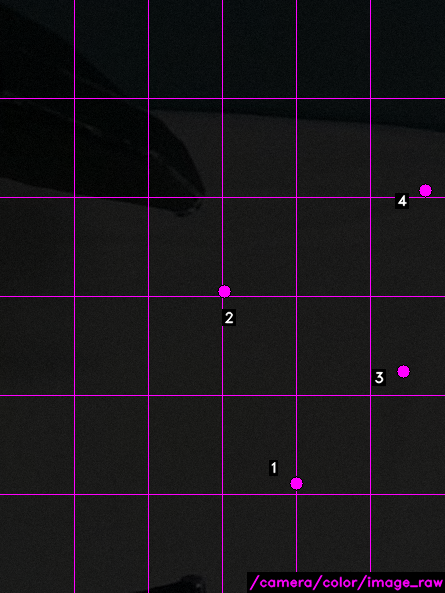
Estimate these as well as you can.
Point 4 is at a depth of 65 centimeters.
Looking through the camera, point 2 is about 49 centimeters away.
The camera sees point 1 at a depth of 44 centimeters.
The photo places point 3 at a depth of 53 centimeters.
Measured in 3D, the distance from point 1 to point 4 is 35 centimeters.
